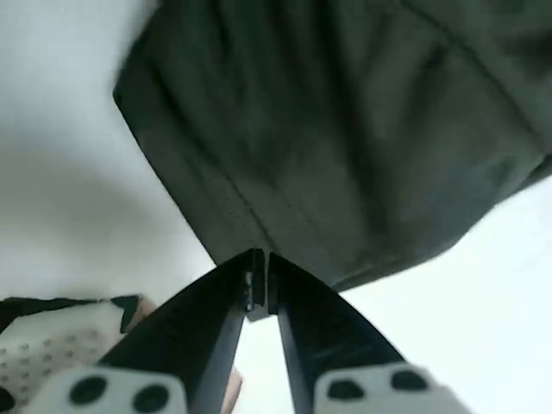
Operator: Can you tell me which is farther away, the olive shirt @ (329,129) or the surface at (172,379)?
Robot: the olive shirt @ (329,129)
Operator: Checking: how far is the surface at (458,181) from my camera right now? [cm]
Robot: Approximately 13.2 centimetres.
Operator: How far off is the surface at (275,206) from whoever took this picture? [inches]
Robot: 5.9 inches from the camera.
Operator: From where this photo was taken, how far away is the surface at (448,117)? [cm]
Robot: It's roughly 12.3 centimetres from the lens.
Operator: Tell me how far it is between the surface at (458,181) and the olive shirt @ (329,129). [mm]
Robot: Roughly 47 millimetres in a straight line.
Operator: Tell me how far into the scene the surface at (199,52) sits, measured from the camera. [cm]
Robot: I'd estimate 12.2 centimetres.
